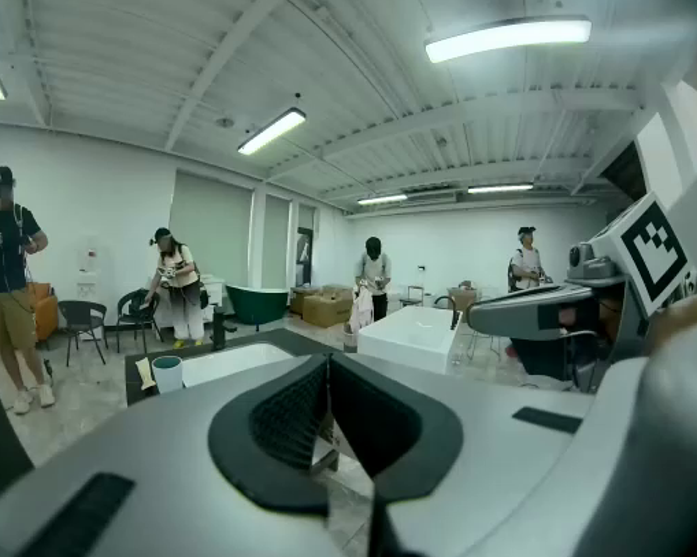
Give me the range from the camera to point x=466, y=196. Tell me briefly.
The camera is 4.49 meters from point x=466, y=196.
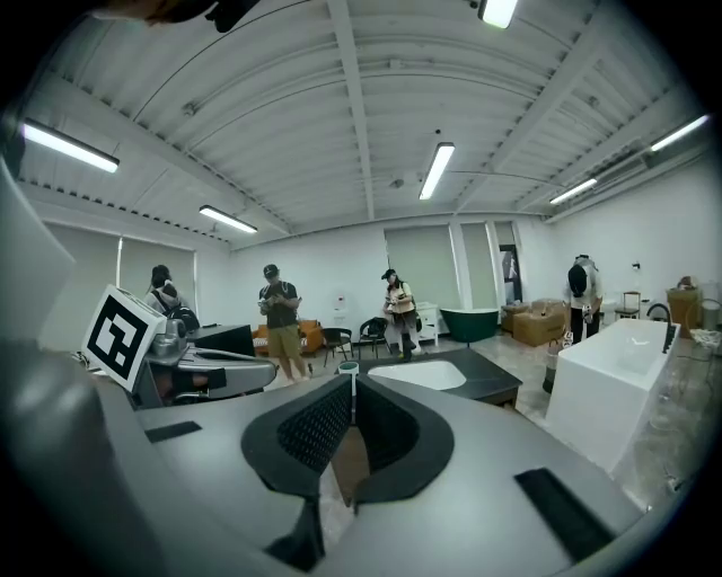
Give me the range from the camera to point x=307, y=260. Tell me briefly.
The camera is 3.75 meters from point x=307, y=260.
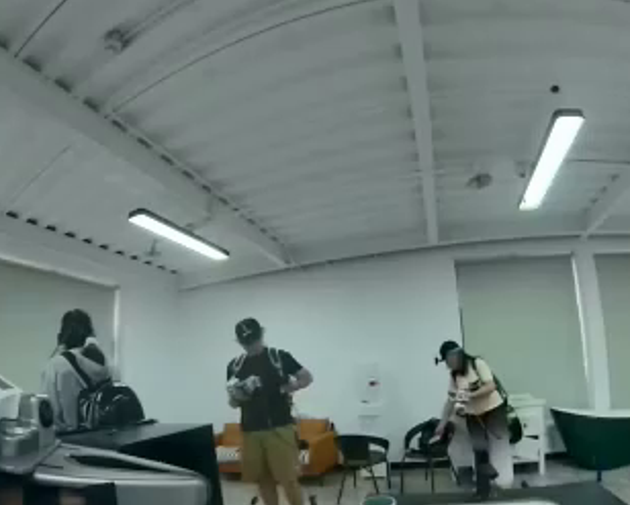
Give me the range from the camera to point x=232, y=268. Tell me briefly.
The camera is 4.55 meters from point x=232, y=268.
